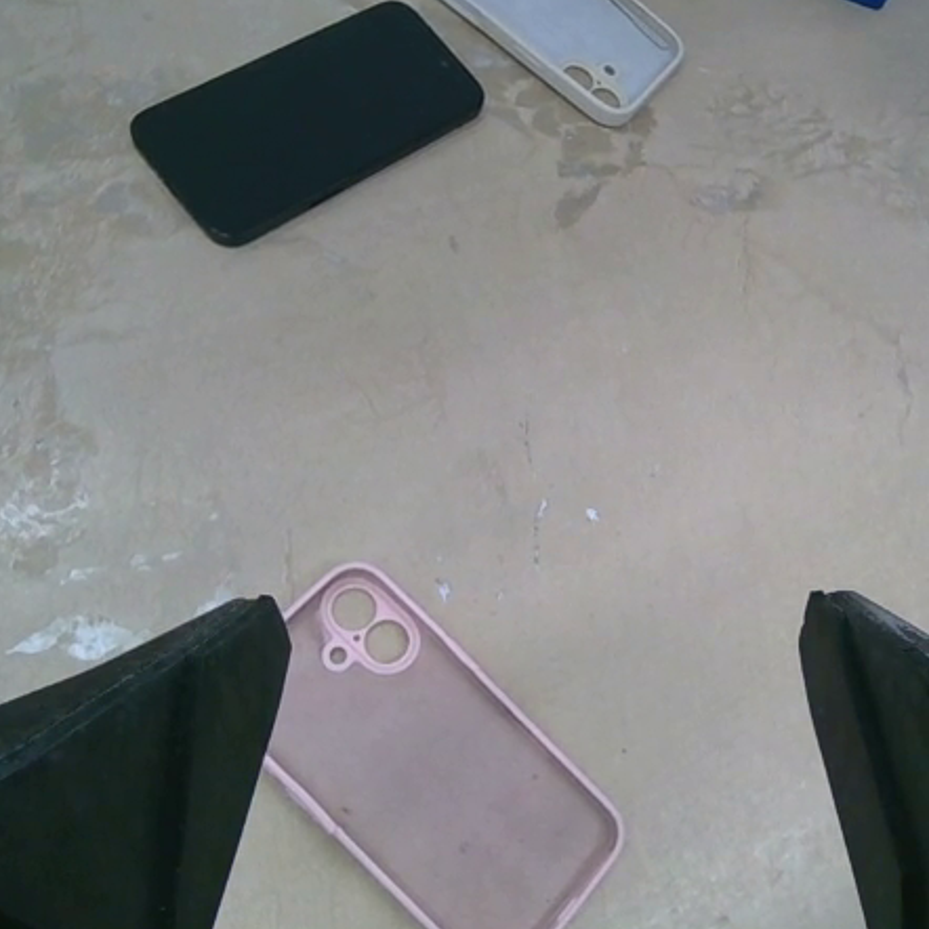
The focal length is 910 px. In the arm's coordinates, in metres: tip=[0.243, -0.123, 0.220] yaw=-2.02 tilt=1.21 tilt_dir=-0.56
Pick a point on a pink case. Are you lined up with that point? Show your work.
Pink case: at (410, 757)
Going straight down, the gripper lands at: (406, 721)
Gap right in the picture ≈ 0.002 m
Gap up in the picture ≈ -0.013 m
Picture right, in the arm's axes = (cos(yaw), sin(yaw)) = (cos(-2.02), sin(-2.02)) = (-0.434, -0.901)
Picture up, in the arm's axes = (-sin(yaw), cos(yaw)) = (0.901, -0.434)
Move = gap right · picture right + gap up · picture up = 0.002 · (-0.434, -0.901) + (-0.013) · (0.901, -0.434) = (-0.013, 0.004) m
Goal = tip + move = (0.243, -0.123) + (-0.013, 0.004) = (0.230, -0.119) m
Distance to move = √((-0.013)² + 0.004²) = 0.014 m
Lined up (within 0.02 m)? 0.014 < 0.02, so yes
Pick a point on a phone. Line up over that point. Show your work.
Phone: at (303, 120)
Going straight down, the gripper lands at: (406, 721)
Gap right in the picture ≈ -0.065 m
Gap up in the picture ≈ 0.251 m
Picture right, in the arm's axes = (cos(yaw), sin(yaw)) = (cos(-2.02), sin(-2.02)) = (-0.434, -0.901)
Picture up, in the arm's axes = (-sin(yaw), cos(yaw)) = (0.901, -0.434)
Move = gap right · picture right + gap up · picture up = -0.065 · (-0.434, -0.901) + 0.251 · (0.901, -0.434) = (0.254, -0.050) m
Goal = tip + move = (0.243, -0.123) + (0.254, -0.050) = (0.497, -0.173) m
Distance to move = √(0.254² + (-0.050)²) = 0.259 m
Already lined up (within 0.02 m)? 0.259 ≥ 0.02, so no
